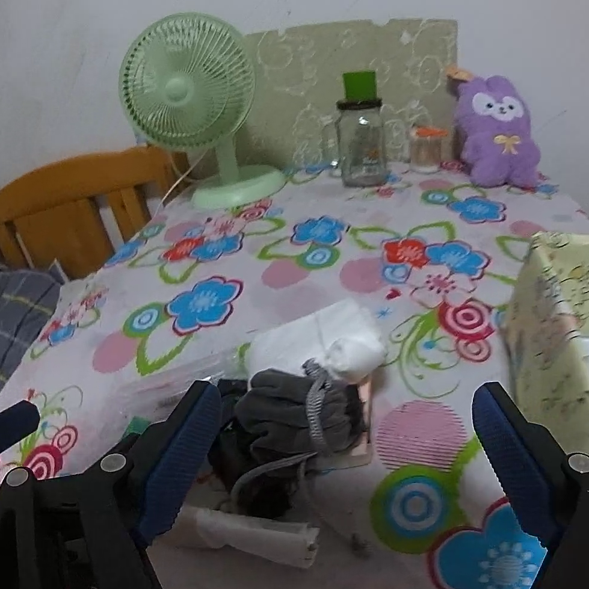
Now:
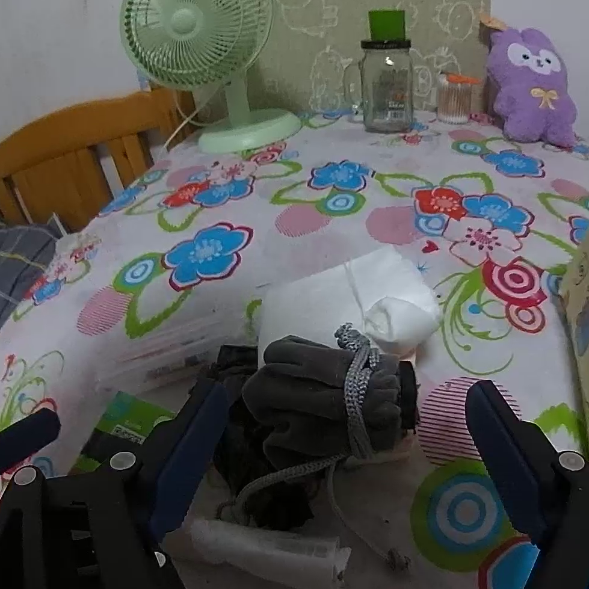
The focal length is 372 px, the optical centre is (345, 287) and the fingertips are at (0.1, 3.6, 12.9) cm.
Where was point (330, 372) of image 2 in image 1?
[297, 393]
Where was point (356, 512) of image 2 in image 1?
[326, 505]
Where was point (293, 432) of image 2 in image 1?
[271, 436]
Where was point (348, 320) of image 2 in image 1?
[313, 356]
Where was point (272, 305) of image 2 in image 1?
[258, 347]
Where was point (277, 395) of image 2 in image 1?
[259, 410]
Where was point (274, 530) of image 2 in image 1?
[260, 517]
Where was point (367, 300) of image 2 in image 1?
[327, 341]
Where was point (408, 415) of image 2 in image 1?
[355, 423]
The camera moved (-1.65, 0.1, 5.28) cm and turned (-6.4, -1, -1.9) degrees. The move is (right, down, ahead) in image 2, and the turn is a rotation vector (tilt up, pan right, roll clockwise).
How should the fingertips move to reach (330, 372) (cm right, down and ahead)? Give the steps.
In image 1: (297, 393)
Lens distortion: too large to triangulate
Depth by eye ≈ 12.5 cm
Right of the camera = (x - centre x) · depth / focal length = (330 - 345) · 12.5 / 372 = -0.5 cm
Down from the camera = (y - centre y) · depth / focal length = (372 - 287) · 12.5 / 372 = 2.9 cm
From the fingertips = (right, down, depth) - fingertips = (-0.5, 2.9, 12.5) - (0.1, 3.6, 12.9) = (-0.6, -0.7, -0.4) cm
Would the fingertips close on that exact spot? yes
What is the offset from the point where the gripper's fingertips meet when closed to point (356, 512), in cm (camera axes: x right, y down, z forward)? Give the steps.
In image 1: (326, 505)
Lens distortion: significant, but it mostly cancels in the depth
Corrected for the turn = (326, 505) rotated by (6.4, 1, 1.9) degrees = (327, 452)
Disparity in y = 452 - 512 = -60 px
Pixels from centre = 452 - 287 = 165 px
Depth = (focal length · move down - pixels from centre · move ahead) / disparity = (372 · 0.1 - 165 · 5.28) / (-60) = (37.2 - 871.2) / (-60) = -834 / (-60) = 13.9 cm
Right of the camera ≈ 0.5 cm
Down from the camera ≈ 9.7 cm
From the fingertips = (right, down, depth) - fingertips = (0.5, 9.7, 13.9) - (0.1, 3.6, 12.9) = (0.4, 6.1, 1.0) cm
Would the fingertips close on that exact spot? no
